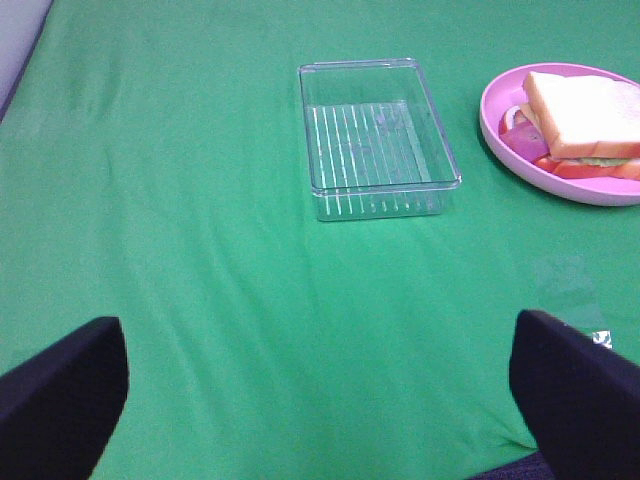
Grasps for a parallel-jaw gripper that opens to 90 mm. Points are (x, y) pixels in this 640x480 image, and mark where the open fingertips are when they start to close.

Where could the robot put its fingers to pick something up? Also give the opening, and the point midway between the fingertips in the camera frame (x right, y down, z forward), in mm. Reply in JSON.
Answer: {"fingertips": [[411, 143], [452, 143]], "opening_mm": 42, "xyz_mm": [116, -76, 506]}

